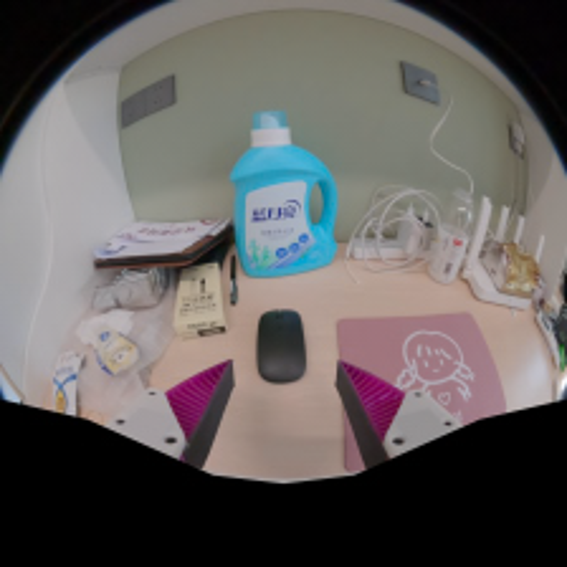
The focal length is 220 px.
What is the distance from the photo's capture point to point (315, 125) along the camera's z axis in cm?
33.4

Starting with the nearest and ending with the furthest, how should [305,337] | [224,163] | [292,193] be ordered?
[305,337] < [292,193] < [224,163]

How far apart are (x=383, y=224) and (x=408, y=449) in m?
0.458

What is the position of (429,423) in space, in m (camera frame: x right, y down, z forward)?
(0.063, 0.061, 0.064)

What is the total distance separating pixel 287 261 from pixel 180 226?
271mm

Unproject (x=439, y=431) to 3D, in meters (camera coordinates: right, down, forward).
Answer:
(0.064, 0.061, 0.056)

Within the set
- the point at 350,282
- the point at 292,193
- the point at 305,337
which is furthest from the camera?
the point at 350,282

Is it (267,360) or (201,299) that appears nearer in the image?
(267,360)

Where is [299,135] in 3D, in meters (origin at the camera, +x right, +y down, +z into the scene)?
(0.030, -0.279, 0.351)

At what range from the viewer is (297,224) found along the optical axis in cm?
33.8

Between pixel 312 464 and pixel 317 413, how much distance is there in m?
0.059

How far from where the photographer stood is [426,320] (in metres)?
0.287

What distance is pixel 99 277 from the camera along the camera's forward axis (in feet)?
1.188

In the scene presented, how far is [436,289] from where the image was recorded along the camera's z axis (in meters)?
0.341

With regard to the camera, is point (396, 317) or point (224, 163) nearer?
point (396, 317)

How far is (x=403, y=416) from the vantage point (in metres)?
0.076

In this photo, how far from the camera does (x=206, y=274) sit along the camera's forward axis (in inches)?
14.15

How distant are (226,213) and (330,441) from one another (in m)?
0.467

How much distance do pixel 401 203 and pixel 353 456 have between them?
17.85 inches

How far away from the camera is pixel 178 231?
0.431 m

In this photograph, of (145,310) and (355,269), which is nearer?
(145,310)

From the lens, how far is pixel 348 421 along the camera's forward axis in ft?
0.624

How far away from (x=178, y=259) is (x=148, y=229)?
236 mm
